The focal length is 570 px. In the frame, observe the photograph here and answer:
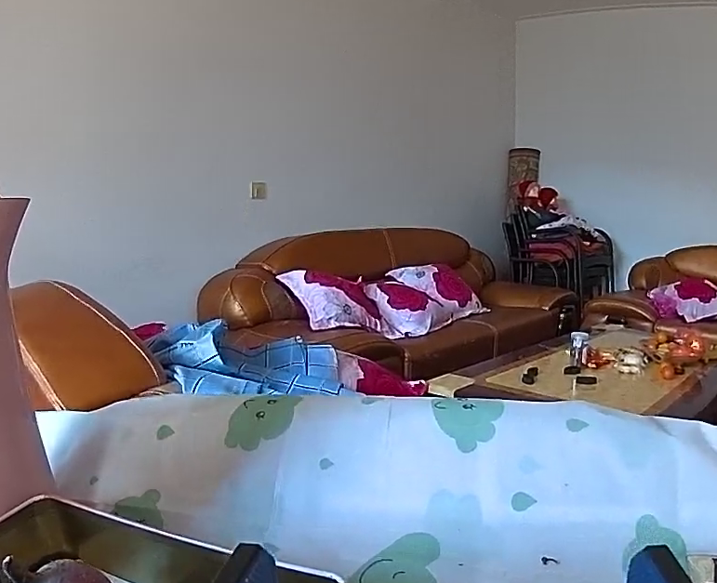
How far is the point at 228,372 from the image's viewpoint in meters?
1.309

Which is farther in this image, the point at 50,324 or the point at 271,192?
the point at 271,192

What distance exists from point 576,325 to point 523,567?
3.422m

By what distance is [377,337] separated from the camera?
231.6 cm

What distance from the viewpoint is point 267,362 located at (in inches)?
60.72

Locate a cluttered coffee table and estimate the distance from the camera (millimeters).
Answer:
[616,377], 1657 millimeters

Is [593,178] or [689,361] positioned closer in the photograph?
[689,361]

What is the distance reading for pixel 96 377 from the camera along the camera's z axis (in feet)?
3.698

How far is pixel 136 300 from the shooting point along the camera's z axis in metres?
2.494

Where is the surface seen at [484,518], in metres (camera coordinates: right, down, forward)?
(0.069, 0.127, 0.298)

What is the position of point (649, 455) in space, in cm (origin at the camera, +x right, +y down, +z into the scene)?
(16.9, 9.2, 29.3)

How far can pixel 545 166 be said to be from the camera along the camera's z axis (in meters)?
4.490

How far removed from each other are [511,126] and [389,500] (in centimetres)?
469.9

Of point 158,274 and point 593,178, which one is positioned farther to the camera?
point 593,178

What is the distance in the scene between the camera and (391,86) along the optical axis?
141.94 inches

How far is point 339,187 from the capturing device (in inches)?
131.83

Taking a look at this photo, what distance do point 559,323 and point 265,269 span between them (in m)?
1.775

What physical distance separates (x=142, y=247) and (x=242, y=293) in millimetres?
523
